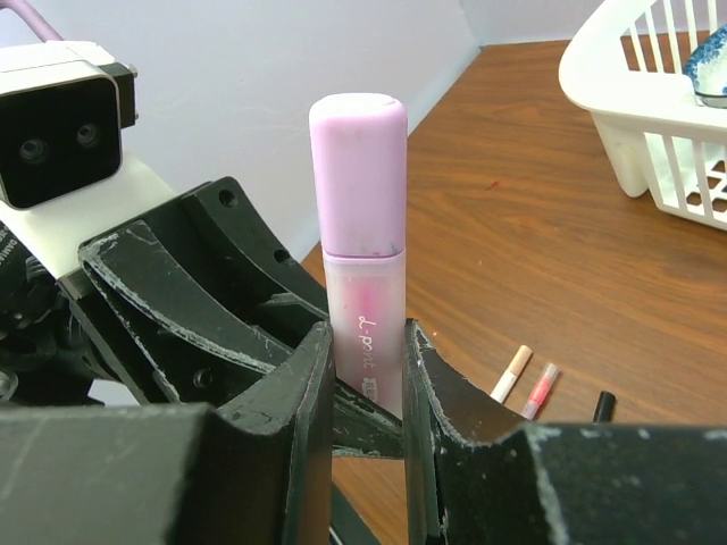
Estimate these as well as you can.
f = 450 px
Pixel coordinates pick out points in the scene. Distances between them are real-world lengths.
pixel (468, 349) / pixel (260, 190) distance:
41.3 centimetres.
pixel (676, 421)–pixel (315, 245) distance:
54.8 centimetres.
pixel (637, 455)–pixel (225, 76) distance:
69.0 centimetres.
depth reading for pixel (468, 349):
47.7 centimetres.
